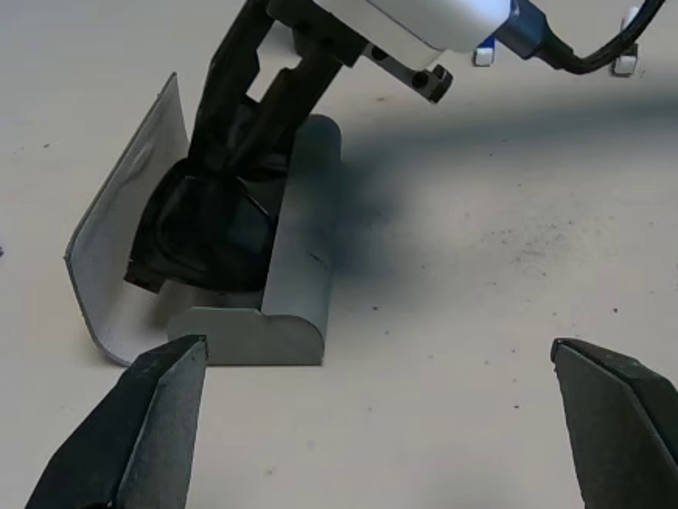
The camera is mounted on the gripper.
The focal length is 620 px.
deeper object, the point at (675, 214) vs the point at (118, 78) ... the point at (118, 78)
deeper object, the point at (352, 164) vs the point at (373, 257) ... the point at (352, 164)
deeper object, the point at (543, 508) vs the point at (459, 419) ... the point at (459, 419)
depth to the point at (563, 444) ... 18 centimetres
